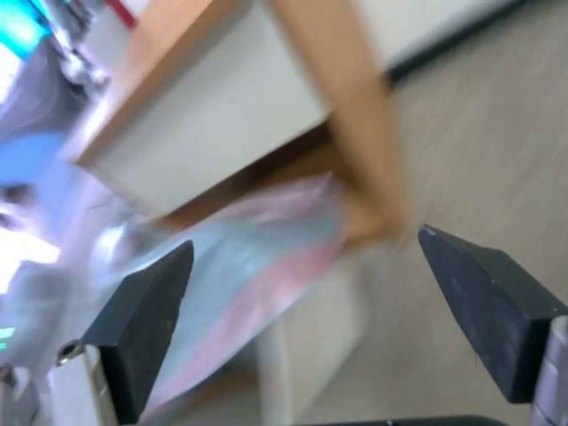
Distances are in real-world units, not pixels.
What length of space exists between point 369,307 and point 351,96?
288 millimetres

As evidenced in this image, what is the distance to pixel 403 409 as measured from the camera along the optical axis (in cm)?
43.6

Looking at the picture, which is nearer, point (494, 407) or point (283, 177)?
point (494, 407)

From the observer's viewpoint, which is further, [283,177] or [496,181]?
[283,177]

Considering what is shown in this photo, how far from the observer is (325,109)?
37.6 cm

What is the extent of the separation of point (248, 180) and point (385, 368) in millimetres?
478

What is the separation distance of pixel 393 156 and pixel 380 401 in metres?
0.355

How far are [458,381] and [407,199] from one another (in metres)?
0.257

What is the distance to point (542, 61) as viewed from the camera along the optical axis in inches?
20.21

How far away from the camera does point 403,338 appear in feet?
1.572

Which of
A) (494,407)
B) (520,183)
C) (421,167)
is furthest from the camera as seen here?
(421,167)

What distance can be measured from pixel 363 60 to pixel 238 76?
0.311 metres

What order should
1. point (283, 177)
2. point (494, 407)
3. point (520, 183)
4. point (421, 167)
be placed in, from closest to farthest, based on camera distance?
point (494, 407)
point (520, 183)
point (421, 167)
point (283, 177)

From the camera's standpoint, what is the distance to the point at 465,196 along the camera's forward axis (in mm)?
506

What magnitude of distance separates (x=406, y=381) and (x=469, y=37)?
558mm

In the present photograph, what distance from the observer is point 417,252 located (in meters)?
0.520

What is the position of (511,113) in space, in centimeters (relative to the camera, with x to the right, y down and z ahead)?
(40.7, -13.4, 51.1)

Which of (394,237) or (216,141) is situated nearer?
(216,141)

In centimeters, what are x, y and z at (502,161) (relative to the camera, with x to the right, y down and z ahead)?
(37.4, -6.7, 49.0)

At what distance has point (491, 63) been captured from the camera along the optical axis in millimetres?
568

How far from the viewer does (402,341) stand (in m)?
0.478

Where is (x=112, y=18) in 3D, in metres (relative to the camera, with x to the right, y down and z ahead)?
(-0.546, -0.466, 0.906)

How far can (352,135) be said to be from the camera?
402 mm
